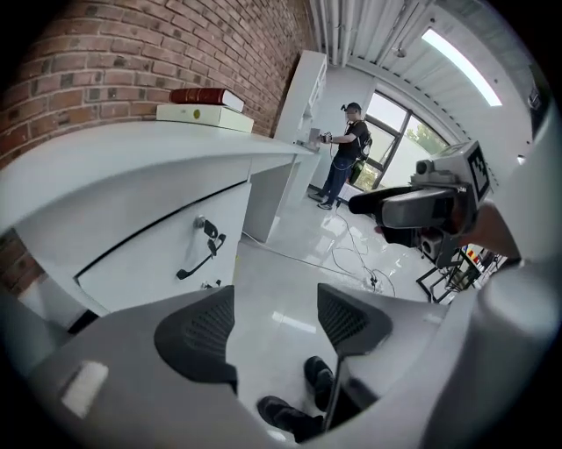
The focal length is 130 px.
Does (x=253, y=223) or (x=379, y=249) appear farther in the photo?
(x=379, y=249)

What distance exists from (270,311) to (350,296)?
2.363 ft

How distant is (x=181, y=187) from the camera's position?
11.9 cm

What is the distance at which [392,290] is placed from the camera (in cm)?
94.8

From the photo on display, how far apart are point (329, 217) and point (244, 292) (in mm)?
1642

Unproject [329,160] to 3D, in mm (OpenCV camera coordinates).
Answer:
(1082, -1255, 2456)

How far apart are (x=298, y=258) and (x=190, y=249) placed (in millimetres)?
936

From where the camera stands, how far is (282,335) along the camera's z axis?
1.756 feet

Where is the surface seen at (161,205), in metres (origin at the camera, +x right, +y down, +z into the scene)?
(-0.112, -0.016, 0.103)

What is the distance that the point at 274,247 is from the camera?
104.9cm

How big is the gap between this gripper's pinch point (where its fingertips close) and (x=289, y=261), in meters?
0.894

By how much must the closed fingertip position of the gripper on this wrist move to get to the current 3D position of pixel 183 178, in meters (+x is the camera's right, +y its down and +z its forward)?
(-0.105, -0.099, 0.006)

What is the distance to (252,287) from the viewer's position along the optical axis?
2.360 feet

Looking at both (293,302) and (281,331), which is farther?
(293,302)

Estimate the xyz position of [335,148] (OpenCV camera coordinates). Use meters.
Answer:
(1.165, -1.454, 2.284)

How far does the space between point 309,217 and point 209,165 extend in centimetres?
164.1

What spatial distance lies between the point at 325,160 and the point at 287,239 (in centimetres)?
213.0

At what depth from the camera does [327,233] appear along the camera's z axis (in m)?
1.480

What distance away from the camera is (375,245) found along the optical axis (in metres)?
1.576

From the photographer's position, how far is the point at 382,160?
91.77 inches

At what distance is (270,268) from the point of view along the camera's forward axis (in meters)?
0.867

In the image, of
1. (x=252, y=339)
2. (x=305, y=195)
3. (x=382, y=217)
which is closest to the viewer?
(x=382, y=217)

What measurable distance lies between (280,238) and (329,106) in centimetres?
267.3

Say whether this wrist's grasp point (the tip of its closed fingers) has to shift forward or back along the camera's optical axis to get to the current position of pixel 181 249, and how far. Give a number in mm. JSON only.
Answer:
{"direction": "forward", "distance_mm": 43}

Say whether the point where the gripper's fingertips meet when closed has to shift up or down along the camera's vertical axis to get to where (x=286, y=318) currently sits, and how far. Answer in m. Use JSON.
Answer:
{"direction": "down", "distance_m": 0.467}

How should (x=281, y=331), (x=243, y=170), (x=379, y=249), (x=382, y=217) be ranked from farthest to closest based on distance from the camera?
1. (x=379, y=249)
2. (x=281, y=331)
3. (x=243, y=170)
4. (x=382, y=217)

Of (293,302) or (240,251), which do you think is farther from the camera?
(240,251)
